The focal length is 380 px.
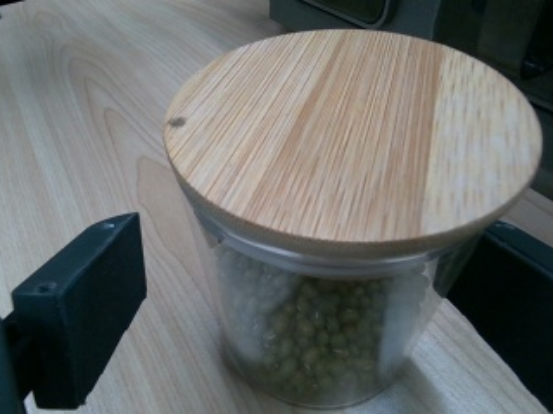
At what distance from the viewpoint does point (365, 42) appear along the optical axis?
11.0cm

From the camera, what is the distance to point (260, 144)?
90 millimetres

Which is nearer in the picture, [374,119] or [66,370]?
[66,370]

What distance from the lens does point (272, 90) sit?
106mm

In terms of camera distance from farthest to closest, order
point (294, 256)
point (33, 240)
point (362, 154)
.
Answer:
point (33, 240), point (362, 154), point (294, 256)

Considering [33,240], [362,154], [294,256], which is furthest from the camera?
[33,240]

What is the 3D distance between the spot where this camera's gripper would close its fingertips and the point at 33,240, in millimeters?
142

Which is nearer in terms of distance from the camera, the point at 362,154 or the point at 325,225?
the point at 325,225

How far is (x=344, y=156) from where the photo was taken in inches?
3.36

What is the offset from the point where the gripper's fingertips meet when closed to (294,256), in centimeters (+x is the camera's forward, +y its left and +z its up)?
(-5.2, 0.2, -0.1)

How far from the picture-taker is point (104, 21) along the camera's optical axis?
36.7 cm

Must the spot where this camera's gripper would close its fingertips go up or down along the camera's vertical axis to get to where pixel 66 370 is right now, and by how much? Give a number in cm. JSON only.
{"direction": "down", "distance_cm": 2.3}

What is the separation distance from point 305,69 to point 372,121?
0.031 m

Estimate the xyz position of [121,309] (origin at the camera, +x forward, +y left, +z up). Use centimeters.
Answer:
(8.3, 3.5, -2.3)

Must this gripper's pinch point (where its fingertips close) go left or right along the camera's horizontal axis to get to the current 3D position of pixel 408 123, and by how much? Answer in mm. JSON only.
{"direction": "right", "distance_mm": 27}

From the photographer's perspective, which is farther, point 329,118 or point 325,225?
point 329,118

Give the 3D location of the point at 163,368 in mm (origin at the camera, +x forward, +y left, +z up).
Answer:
(138, 42, -60)

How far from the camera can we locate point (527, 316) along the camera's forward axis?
0.235 feet

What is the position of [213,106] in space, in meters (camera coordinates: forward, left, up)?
(0.099, 0.017, 0.027)

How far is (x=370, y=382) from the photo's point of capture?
9.9cm

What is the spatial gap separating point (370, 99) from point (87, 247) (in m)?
0.078

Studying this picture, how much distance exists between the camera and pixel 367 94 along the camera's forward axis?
103 millimetres

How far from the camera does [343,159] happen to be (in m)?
0.085

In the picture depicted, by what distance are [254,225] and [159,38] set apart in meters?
0.328

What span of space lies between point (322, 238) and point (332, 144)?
37 mm
